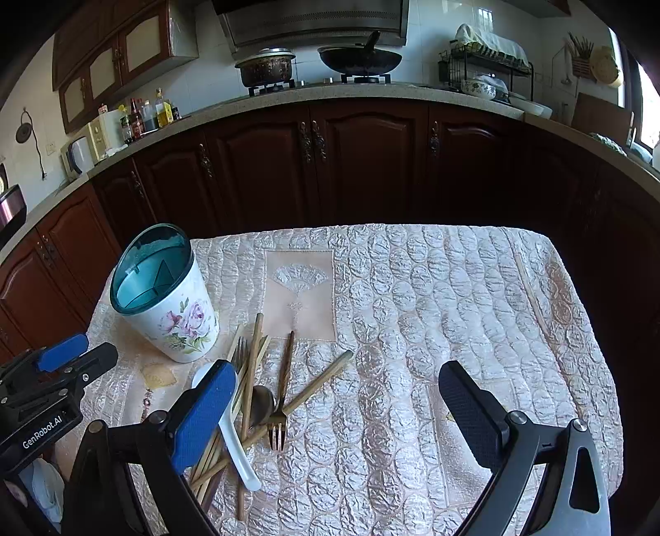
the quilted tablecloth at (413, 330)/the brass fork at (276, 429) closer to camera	the brass fork
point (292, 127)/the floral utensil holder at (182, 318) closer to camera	the floral utensil holder at (182, 318)
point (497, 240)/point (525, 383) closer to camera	point (525, 383)
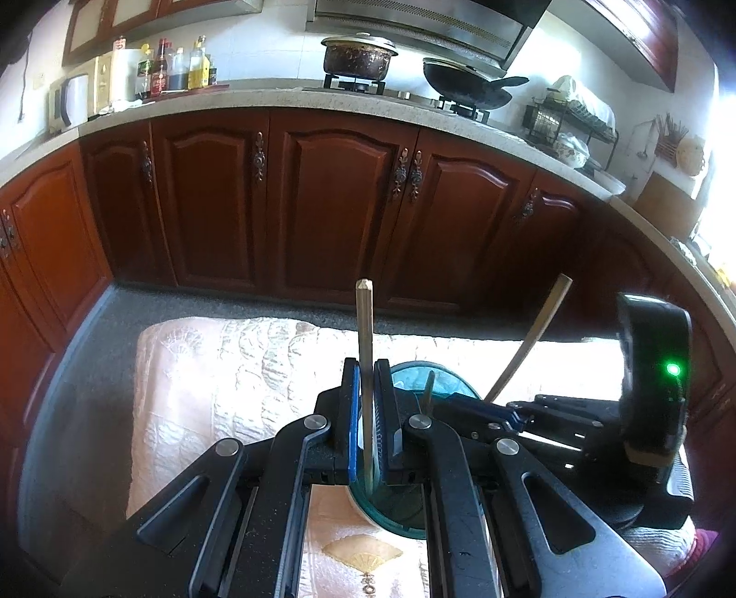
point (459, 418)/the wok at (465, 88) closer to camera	point (459, 418)
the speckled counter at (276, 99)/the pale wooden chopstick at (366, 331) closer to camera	the pale wooden chopstick
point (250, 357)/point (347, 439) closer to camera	point (347, 439)
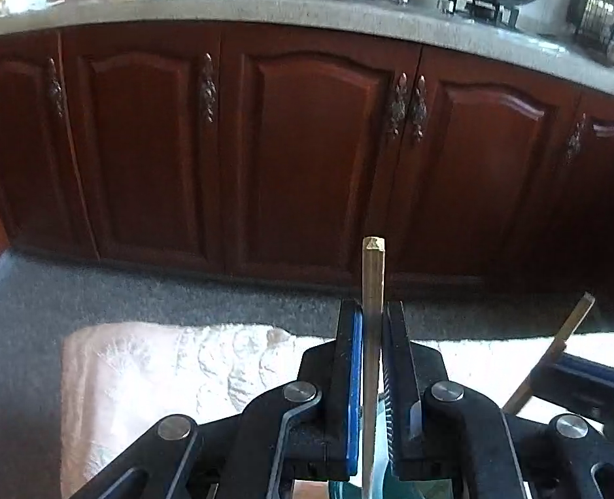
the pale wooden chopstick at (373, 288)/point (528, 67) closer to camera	the pale wooden chopstick at (373, 288)
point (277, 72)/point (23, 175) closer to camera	point (277, 72)
